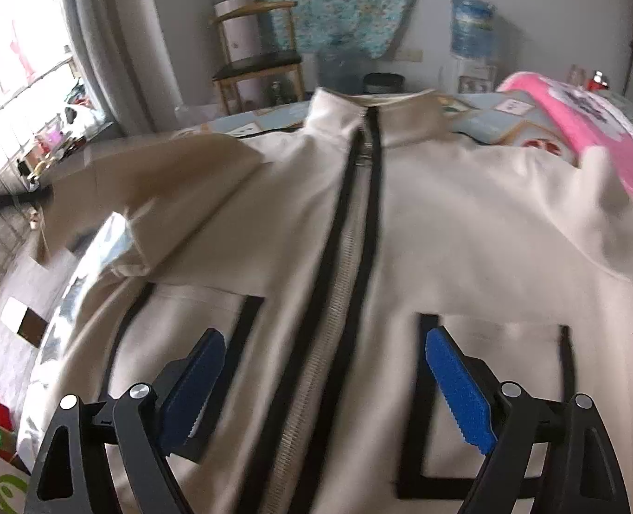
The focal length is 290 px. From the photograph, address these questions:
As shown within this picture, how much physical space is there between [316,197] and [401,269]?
95 millimetres

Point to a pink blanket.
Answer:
(598,138)

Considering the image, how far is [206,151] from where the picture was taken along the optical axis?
0.877ft

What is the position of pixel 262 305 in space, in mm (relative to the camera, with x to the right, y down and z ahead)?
(-33, 29, 171)

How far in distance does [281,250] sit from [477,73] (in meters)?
1.715

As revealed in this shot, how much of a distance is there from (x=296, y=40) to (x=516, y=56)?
1.392 m

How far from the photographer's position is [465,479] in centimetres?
9.4

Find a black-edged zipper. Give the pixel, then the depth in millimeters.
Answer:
[348,231], 205 millimeters

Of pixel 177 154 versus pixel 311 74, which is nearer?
pixel 177 154

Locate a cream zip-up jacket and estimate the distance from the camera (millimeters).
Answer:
(459, 212), 207 millimeters

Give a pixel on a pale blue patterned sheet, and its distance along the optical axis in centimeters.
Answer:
(496, 115), 30.0 centimeters

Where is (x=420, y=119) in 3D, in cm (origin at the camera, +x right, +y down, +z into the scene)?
(12.4, -16.7, 30.1)

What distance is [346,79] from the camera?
58.69 inches

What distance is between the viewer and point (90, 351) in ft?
0.510

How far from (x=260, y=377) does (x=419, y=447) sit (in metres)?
0.090

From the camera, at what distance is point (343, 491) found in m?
0.100

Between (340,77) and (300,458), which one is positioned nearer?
(300,458)

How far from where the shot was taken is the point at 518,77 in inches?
15.19

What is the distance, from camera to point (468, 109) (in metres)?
0.330

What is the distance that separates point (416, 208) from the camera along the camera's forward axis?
8.44 inches

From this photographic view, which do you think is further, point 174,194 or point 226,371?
point 174,194
